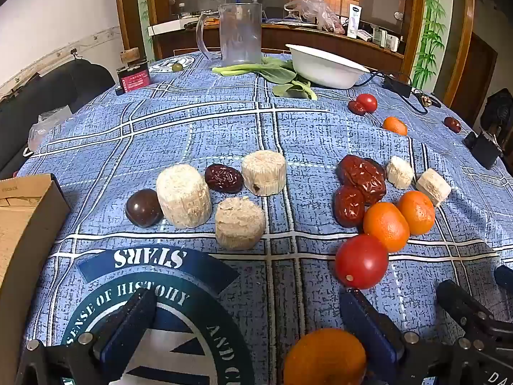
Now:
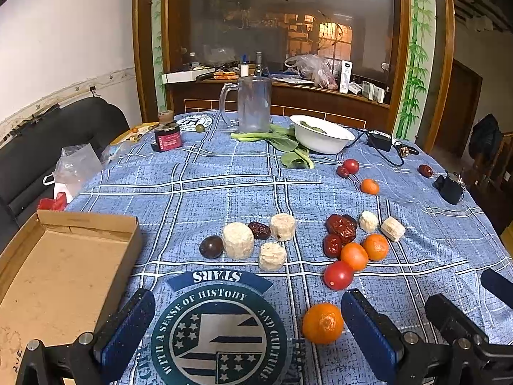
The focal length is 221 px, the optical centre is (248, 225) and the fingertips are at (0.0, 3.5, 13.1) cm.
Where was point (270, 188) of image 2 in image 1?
[251, 118]
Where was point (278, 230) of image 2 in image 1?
[255, 176]
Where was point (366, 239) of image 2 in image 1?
[403, 198]
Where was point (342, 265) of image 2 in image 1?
[367, 241]
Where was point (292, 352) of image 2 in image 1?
out of view
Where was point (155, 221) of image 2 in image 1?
[91, 177]
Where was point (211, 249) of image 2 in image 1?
[138, 211]
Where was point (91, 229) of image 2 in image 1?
[22, 198]
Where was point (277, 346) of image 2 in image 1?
out of view
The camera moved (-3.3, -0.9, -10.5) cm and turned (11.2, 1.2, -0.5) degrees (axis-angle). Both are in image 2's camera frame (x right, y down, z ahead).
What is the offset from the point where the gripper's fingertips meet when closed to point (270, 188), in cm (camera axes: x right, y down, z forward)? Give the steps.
Match in image 1: (251, 118)
Lens distortion: small
Without the rotation = (251, 118) rotated by (-11.2, -1.2, 0.5) degrees = (247, 167)
Parallax in x = 247 − 270 = -23 px
Pixels from centre = 247 − 248 = -1 px
Depth = (focal length × move right − pixels from centre × move ahead) ÷ parallax = (221 × (-3.3) − (-1) × (-10.5)) ÷ (-23) = (-729.3 − 10.5) ÷ (-23) = -739.8 ÷ (-23) = 32.2 cm
Right of the camera = (x − centre x) × depth ÷ focal length = (270 − 248) × 32.2 ÷ 221 = 3.2 cm
Down from the camera = (y − centre y) × depth ÷ focal length = (188 − 225) × 32.2 ÷ 221 = -5.4 cm
From the fingertips = (right, down, depth) − fingertips = (3.2, -5.4, 32.2) − (0.0, 3.5, 13.1) = (3.2, -8.9, 19.1) cm
Would the fingertips close on that exact spot? no
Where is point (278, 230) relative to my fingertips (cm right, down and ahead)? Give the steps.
Match in image 1: (255, 176)
Lens distortion: small
Without the rotation = (255, 176) rotated by (-11.2, -1.2, 0.5) degrees = (250, 220)
Parallax in x = 250 − 278 = -28 px
Pixels from centre = 250 − 248 = 2 px
Depth = (focal length × move right − pixels from centre × move ahead) ÷ parallax = (221 × (-3.3) − 2 × (-10.5)) ÷ (-28) = (-729.3 − (-21)) ÷ (-28) = -708.3 ÷ (-28) = 25.3 cm
Right of the camera = (x − centre x) × depth ÷ focal length = (278 − 248) × 25.3 ÷ 221 = 3.4 cm
Down from the camera = (y − centre y) × depth ÷ focal length = (230 − 225) × 25.3 ÷ 221 = 0.6 cm
From the fingertips = (right, down, depth) − fingertips = (3.4, 0.6, 25.3) − (0.0, 3.5, 13.1) = (3.4, -2.9, 12.2) cm
Would the fingertips close on that exact spot? no
